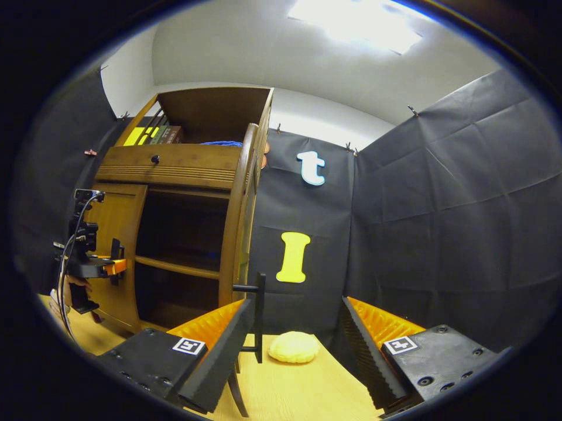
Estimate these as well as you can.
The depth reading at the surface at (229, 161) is 18.7 inches.
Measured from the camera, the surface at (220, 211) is 28.0 inches away.
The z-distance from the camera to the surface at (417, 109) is 65.7 inches.
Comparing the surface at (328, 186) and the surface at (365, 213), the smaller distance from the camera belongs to the surface at (365, 213).
